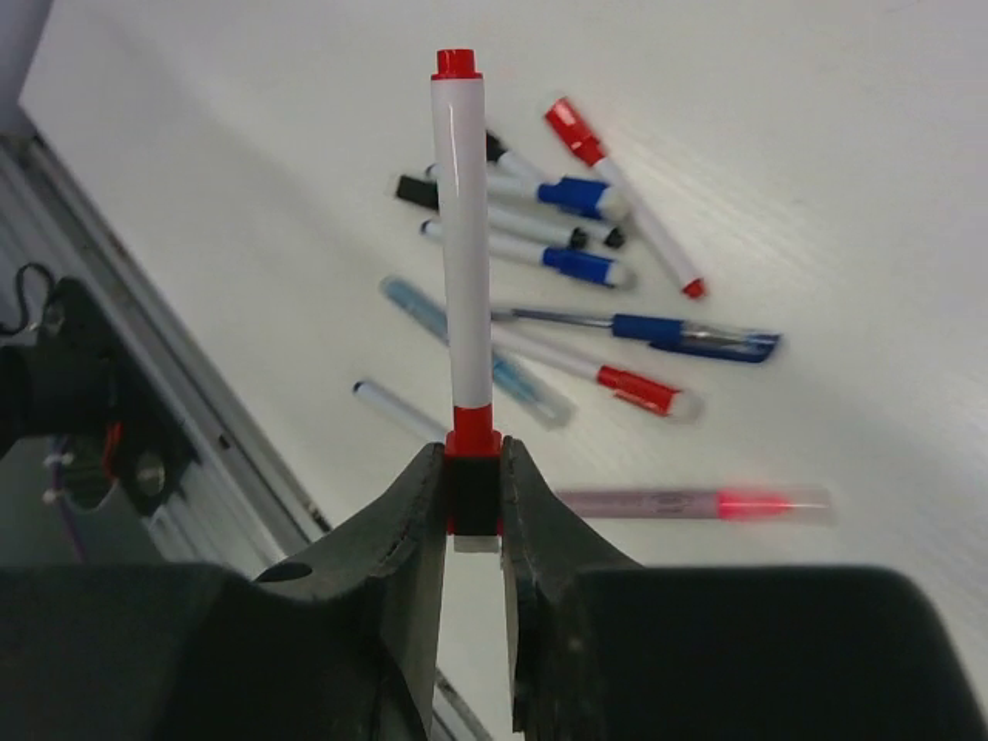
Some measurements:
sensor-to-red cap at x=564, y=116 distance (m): 0.261
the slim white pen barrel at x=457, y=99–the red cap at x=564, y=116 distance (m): 0.165
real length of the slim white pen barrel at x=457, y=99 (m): 0.066
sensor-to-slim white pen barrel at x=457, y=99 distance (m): 0.112
